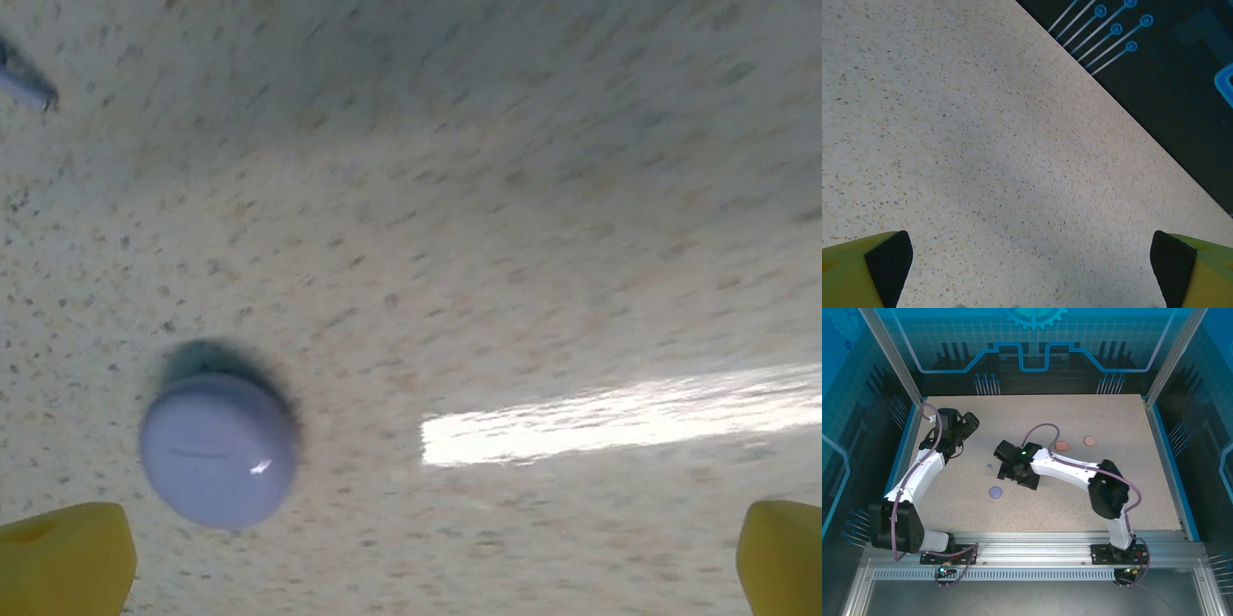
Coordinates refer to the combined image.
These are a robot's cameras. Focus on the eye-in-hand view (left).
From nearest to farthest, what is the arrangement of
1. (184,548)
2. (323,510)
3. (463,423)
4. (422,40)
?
(422,40), (463,423), (323,510), (184,548)

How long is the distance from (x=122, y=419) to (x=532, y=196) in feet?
0.501

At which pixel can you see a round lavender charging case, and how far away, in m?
[217, 449], 0.176 m

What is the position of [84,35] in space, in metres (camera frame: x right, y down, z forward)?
(-0.090, -0.075, 0.171)

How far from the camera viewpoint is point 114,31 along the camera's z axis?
0.168m

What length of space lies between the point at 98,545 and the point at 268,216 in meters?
0.104

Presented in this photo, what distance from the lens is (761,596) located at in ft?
0.287

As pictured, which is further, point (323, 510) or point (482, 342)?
point (323, 510)

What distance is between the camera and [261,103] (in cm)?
16.4

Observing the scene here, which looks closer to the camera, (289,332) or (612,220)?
(612,220)

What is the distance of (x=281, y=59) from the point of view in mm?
159

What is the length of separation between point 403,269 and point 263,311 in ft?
0.149

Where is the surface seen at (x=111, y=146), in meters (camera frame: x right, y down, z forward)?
(-0.086, -0.047, 0.179)

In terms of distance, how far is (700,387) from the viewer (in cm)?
15.7

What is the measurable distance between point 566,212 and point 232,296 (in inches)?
3.89

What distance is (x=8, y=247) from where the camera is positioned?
0.199 metres

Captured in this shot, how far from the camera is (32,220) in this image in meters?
0.194

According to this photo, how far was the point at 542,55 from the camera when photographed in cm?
14.3
